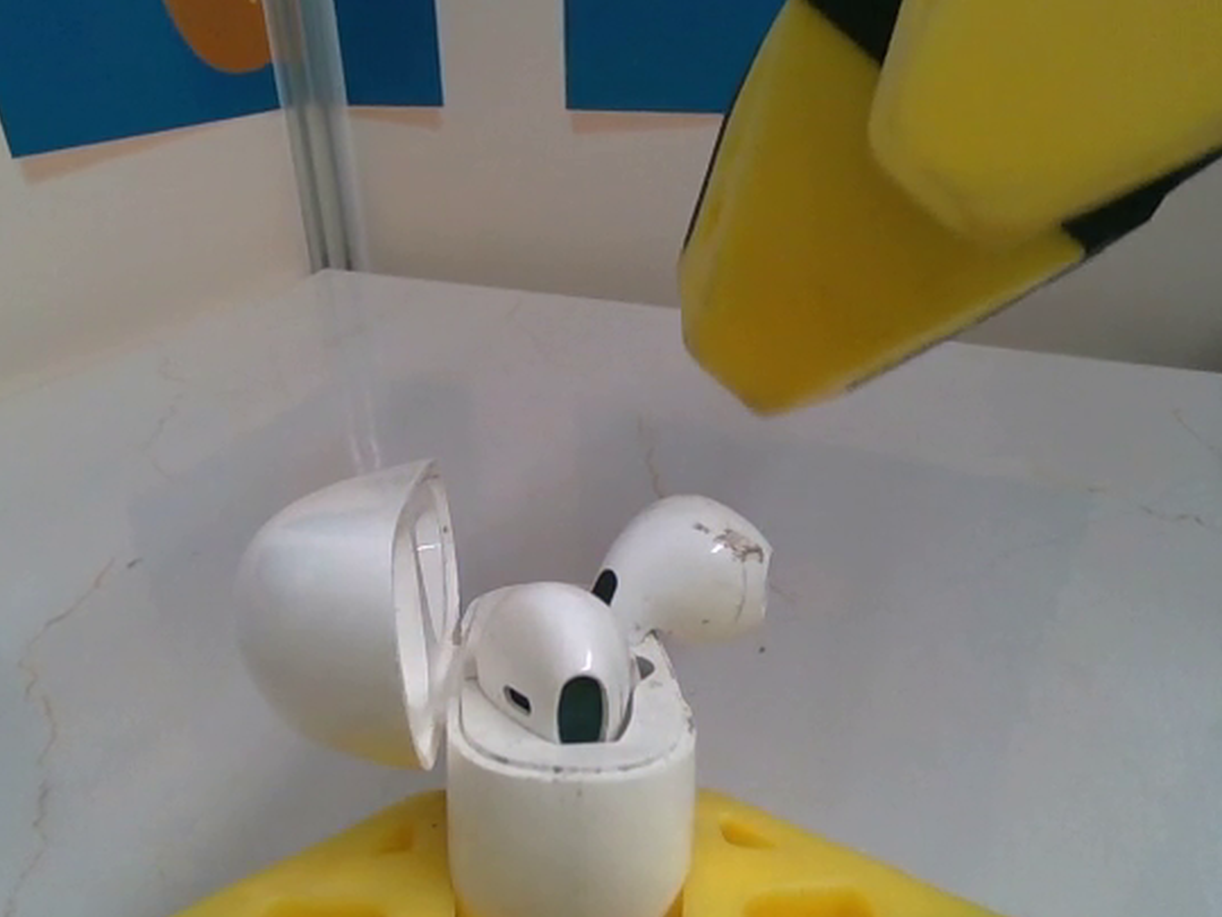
**Which of these is longer in real life, the white earbud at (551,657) or the hinged lid?**
hinged lid

**To get to the hinged lid in this view, which way must the white earbud slide, left or right?**
left

